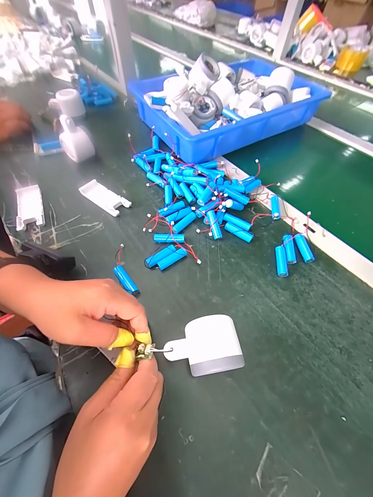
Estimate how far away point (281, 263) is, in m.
0.31
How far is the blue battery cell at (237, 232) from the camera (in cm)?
34.6
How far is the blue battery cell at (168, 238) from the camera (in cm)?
33.7
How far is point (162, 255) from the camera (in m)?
0.31
